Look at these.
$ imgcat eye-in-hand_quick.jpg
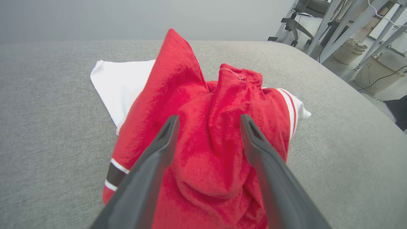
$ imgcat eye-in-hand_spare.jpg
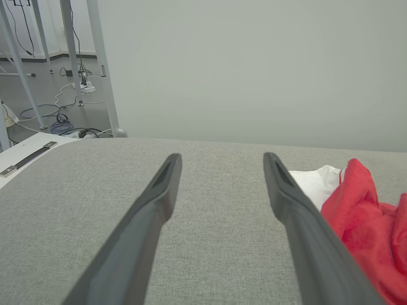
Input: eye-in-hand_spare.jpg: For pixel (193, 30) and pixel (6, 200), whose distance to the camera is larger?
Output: pixel (193, 30)
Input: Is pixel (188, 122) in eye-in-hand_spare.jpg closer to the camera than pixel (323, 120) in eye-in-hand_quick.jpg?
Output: no
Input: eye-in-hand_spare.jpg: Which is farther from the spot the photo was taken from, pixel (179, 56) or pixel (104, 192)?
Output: pixel (179, 56)
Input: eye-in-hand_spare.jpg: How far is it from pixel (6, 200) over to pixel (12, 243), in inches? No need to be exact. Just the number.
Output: 4
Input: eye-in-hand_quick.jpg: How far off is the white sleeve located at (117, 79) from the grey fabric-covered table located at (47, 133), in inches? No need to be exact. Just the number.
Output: 4
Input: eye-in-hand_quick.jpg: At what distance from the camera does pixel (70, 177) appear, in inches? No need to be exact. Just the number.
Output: 5
